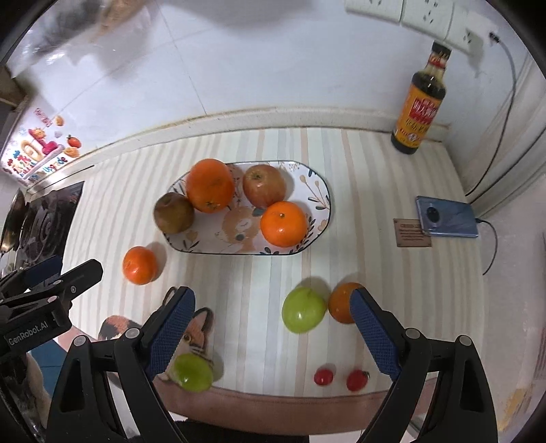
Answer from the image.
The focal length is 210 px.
- Now determine: the phone at 447,221 or pixel 394,168, which is farther from the camera?
- Pixel 394,168
- What's the z-distance of the brown apple at 174,213 from the camera?
- 0.280 m
- Where along the depth axis is pixel 453,229, counting from the camera?
- 0.277 m
- Length of the straight line joining the phone at 447,221 and the sauce bottle at 421,106?
- 0.207 m
